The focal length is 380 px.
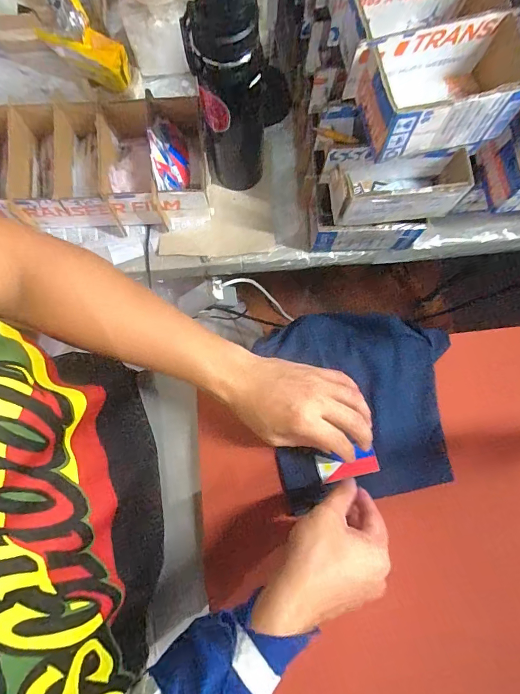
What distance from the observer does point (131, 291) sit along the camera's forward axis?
0.324m

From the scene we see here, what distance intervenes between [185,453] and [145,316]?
182mm

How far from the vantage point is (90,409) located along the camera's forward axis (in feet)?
0.936

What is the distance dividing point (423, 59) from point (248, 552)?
1.860 ft

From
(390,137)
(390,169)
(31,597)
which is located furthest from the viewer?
(390,169)

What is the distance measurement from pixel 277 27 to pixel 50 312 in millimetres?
583

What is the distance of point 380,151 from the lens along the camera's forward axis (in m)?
0.420

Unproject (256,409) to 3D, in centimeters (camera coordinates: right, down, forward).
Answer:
(-0.4, 5.8, 35.1)

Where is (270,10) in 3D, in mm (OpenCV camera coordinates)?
(16, -500, 564)

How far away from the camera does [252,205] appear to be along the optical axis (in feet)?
2.042

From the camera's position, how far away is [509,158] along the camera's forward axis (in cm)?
48.0

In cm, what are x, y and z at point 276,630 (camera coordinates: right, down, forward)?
(1.2, 20.5, 27.5)

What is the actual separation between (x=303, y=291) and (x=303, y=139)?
0.367 metres

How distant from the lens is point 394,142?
1.337 feet

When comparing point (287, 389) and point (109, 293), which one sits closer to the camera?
point (109, 293)

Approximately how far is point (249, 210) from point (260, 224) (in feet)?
0.124

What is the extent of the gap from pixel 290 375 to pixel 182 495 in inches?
7.51

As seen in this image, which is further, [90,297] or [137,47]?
[137,47]

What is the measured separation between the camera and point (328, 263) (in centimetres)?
61.4

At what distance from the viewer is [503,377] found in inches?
17.11

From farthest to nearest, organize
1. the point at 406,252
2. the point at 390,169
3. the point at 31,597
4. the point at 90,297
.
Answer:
the point at 406,252
the point at 390,169
the point at 90,297
the point at 31,597

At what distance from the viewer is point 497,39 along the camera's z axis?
420 millimetres

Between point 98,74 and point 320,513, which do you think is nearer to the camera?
point 320,513
